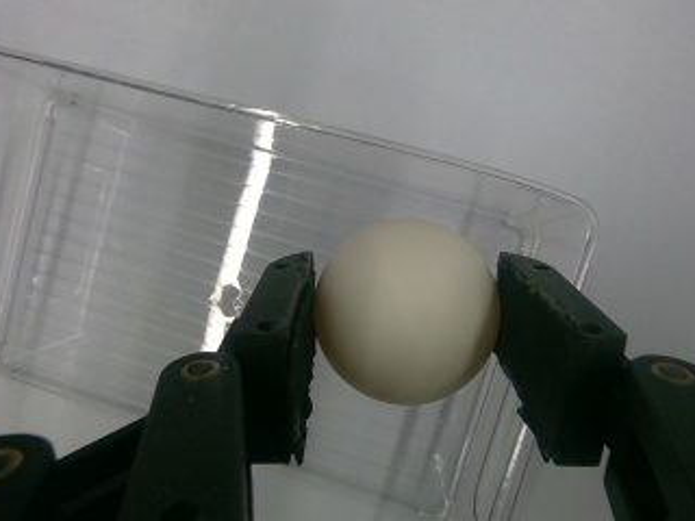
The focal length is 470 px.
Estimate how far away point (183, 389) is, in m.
0.064
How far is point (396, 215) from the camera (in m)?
0.229
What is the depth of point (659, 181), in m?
0.217
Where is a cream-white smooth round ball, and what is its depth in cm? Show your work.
Position in the image: (407, 298)
Edge pixels: (316, 311), (498, 311)
Size in pixels = 498 − 316 = 182 px
True size ≈ 3.7 cm
Depth = focal length × true size / size in pixels = 470 × 3.7 / 182 = 9.6 cm
